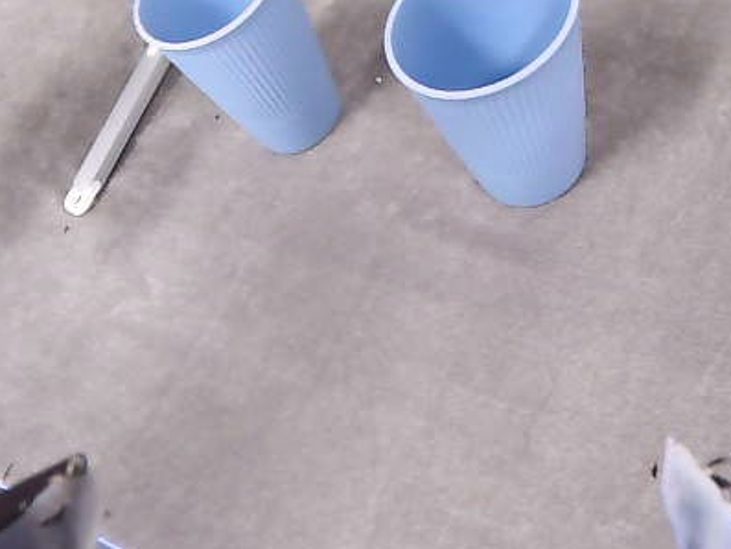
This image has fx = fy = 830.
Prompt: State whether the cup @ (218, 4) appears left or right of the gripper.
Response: left

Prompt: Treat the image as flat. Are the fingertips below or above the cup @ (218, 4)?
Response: below

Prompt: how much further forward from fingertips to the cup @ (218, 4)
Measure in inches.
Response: 14.7in

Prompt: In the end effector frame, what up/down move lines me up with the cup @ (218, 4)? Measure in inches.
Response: up 2.7in

